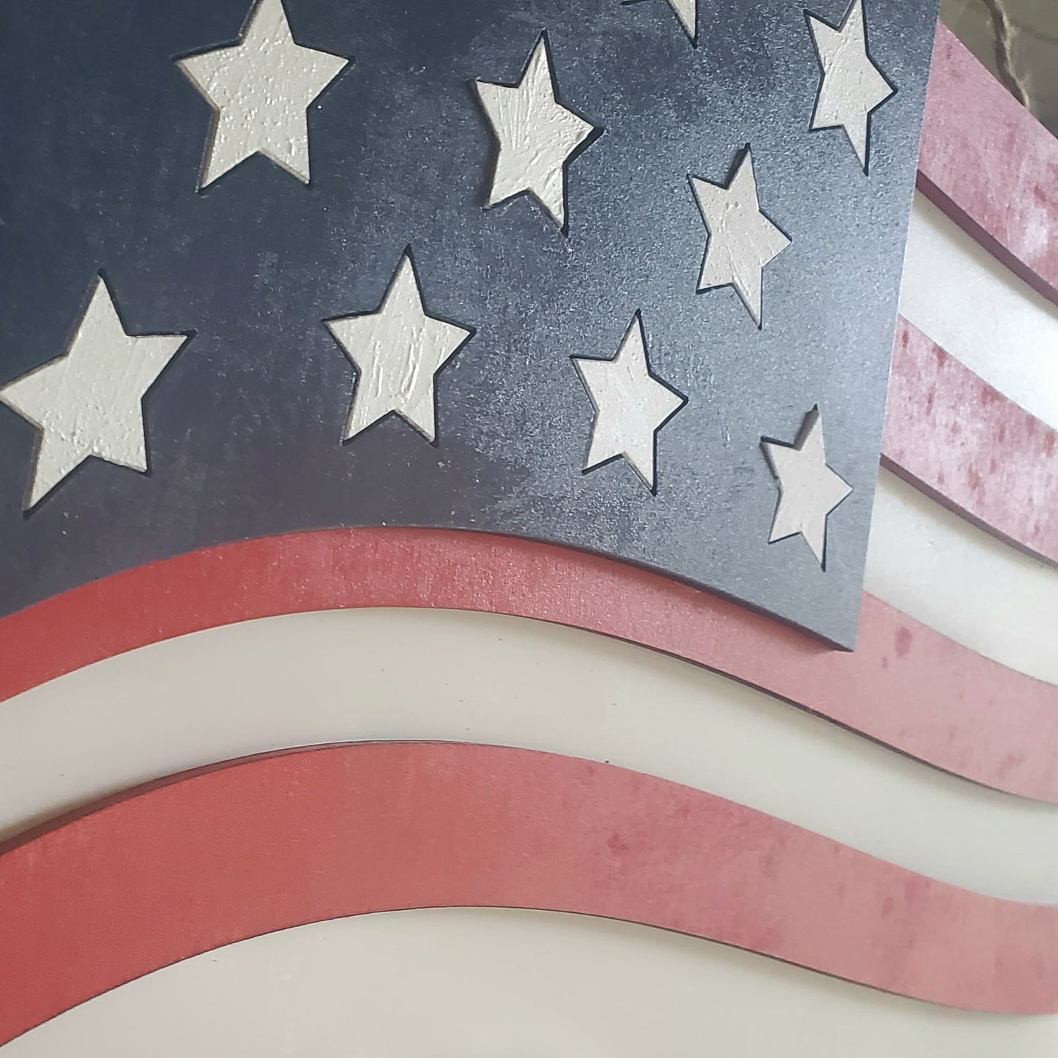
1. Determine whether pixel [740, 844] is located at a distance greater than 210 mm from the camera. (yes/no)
yes
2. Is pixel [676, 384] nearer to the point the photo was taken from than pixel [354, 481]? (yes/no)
no
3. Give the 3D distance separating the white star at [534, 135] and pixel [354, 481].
Around 89 mm, point to point.
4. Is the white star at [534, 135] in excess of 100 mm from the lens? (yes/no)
yes
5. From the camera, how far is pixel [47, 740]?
About 312 mm from the camera.
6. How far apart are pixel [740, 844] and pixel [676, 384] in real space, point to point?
It's about 125 mm.
